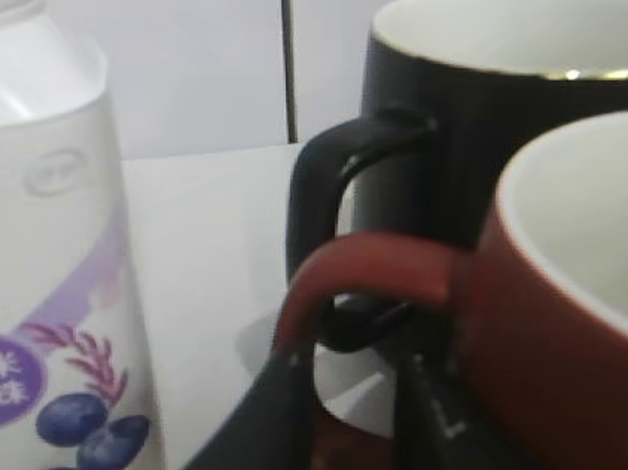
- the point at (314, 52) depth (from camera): 316mm.
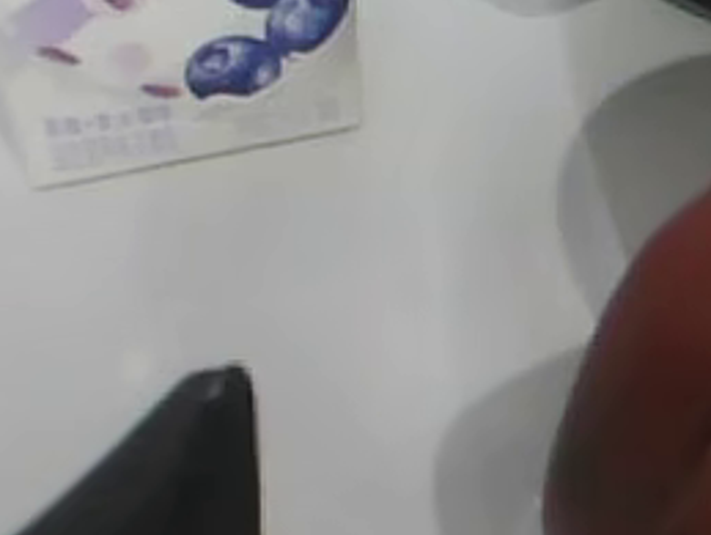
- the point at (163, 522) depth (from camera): 94mm.
